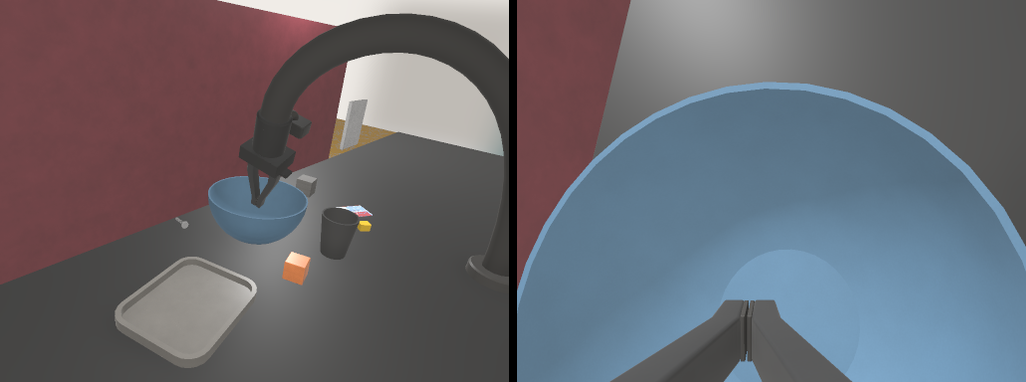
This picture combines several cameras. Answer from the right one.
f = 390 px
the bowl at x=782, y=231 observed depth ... 22cm
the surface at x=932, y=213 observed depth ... 16cm
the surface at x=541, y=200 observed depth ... 67cm
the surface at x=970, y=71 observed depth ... 22cm
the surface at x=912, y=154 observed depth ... 15cm
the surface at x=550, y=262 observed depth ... 17cm
